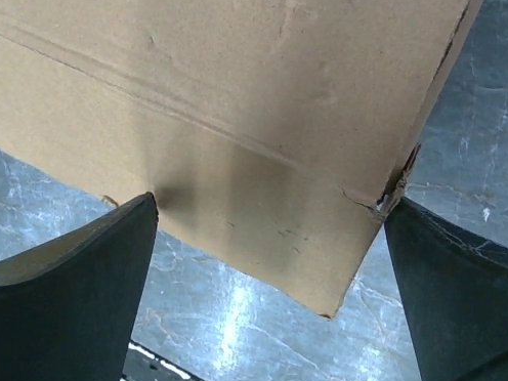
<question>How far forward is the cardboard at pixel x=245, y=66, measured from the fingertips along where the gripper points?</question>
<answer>0.011 metres.</answer>
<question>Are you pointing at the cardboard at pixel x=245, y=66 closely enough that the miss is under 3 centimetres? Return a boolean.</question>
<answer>False</answer>
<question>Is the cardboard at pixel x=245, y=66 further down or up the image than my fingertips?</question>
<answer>Up.</answer>
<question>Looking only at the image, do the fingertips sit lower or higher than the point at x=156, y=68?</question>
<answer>Lower.</answer>
